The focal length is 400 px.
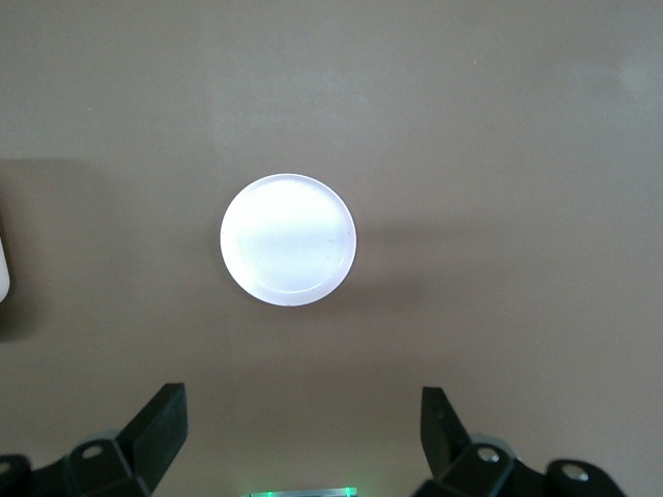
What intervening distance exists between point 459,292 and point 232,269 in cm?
32.9

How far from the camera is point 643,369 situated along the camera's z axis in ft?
2.049

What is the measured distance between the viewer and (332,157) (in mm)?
543

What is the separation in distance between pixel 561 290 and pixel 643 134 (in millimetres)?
241

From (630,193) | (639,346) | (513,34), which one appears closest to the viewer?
(513,34)

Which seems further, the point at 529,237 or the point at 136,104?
the point at 529,237

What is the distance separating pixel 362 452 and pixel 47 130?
0.658m

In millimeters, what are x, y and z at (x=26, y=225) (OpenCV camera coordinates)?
(-429, -35, 553)

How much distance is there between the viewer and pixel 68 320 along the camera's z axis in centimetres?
58.7

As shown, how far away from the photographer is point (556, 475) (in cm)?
9.6

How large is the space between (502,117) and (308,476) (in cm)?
62.5

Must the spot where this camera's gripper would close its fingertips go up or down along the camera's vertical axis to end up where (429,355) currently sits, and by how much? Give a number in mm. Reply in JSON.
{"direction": "down", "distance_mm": 101}

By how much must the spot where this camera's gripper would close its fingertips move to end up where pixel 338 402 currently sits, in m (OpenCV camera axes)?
(0.017, 0.178, 0.461)

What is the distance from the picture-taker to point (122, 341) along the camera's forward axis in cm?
59.6

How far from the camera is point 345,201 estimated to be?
55.7cm

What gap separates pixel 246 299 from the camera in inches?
23.05

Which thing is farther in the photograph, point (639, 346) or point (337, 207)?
point (639, 346)

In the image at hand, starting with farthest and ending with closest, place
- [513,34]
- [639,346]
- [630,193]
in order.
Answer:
[639,346], [630,193], [513,34]

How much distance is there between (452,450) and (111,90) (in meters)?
0.581

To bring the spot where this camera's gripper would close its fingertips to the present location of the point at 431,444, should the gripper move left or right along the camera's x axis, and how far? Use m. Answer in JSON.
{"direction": "right", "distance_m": 0.044}

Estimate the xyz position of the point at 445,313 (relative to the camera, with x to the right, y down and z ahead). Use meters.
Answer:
(0.167, 0.094, 0.597)

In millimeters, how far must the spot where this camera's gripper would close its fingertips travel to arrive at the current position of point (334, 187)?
415

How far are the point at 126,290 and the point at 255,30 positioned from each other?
0.399 metres

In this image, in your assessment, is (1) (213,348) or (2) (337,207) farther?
(1) (213,348)

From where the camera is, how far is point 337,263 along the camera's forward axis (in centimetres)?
56.9

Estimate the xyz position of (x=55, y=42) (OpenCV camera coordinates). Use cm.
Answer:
(-35.2, -26.2, 50.2)

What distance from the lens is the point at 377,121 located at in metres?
0.534
